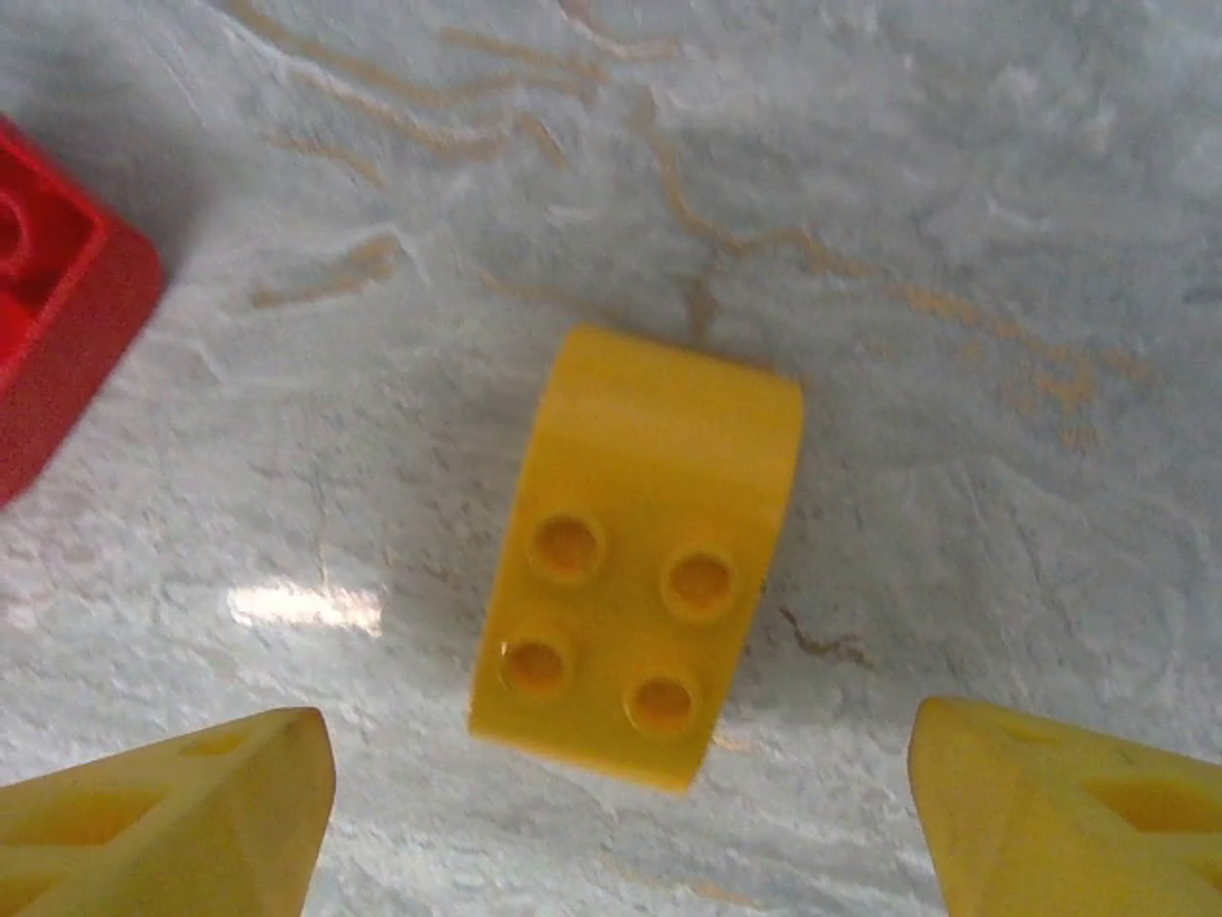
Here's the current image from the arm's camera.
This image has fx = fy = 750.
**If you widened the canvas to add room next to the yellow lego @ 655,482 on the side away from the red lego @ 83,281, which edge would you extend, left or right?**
right

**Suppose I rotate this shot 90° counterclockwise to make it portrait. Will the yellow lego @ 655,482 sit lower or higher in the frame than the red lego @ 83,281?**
higher

